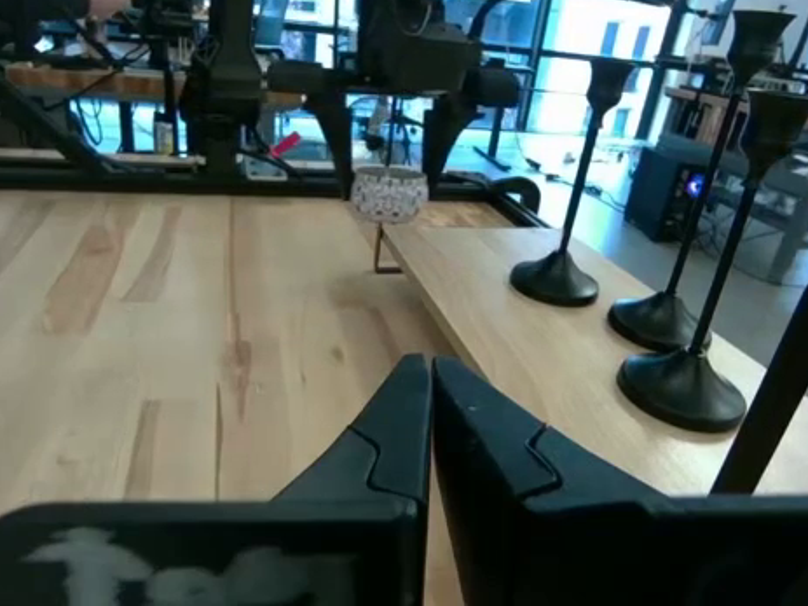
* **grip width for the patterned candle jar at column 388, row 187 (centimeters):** 5.6
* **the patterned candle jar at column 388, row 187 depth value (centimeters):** 41.8
